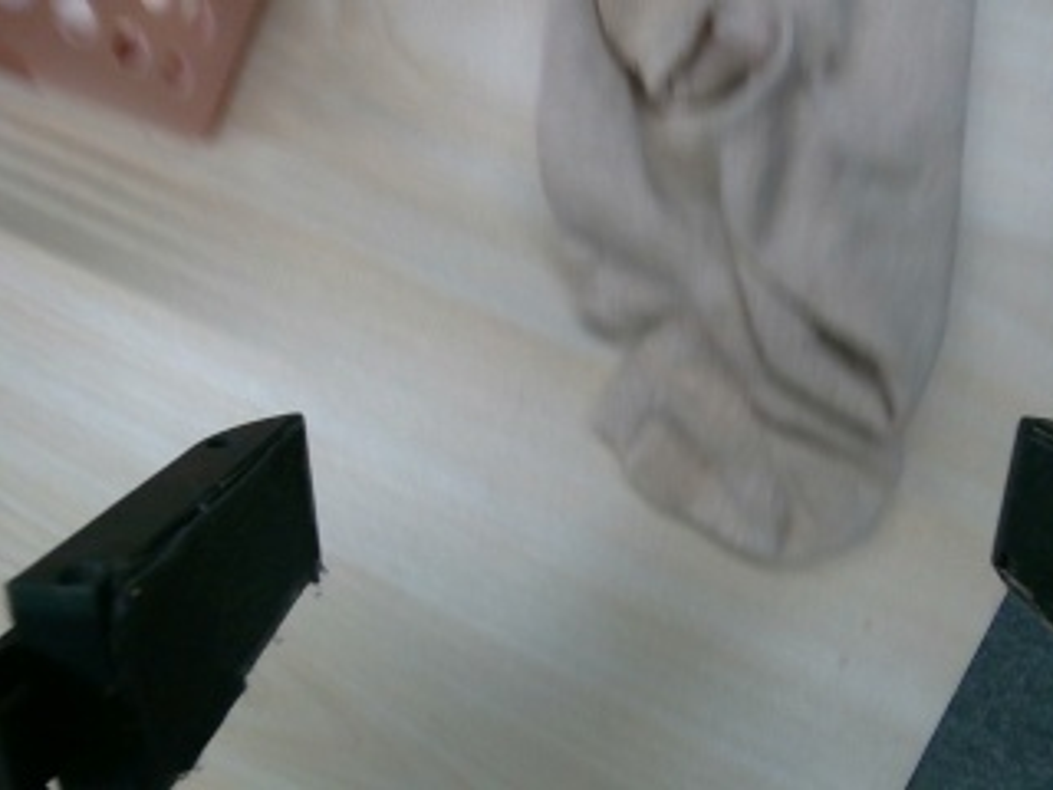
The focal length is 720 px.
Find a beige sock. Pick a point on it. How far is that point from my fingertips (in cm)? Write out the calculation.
Where the fingertips would meet: pixel (644, 436), depth ≈ 11.2 cm
Beige sock: pixel (751, 120), depth ≈ 18.1 cm
Ahead = object depth − fingertip depth = 18.1 − 11.2 = 6.9 cm
Right of the fingertips ≈ 3.3 cm
Down from the fingertips ≈ -7.6 cm
Straight-line distance = √(ahead² + right² + down²) = √(6.9² + 3.3² + (-7.6)²) = 10.8 cm
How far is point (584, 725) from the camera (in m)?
0.194
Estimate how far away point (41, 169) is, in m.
0.211
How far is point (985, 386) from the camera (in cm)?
17.7
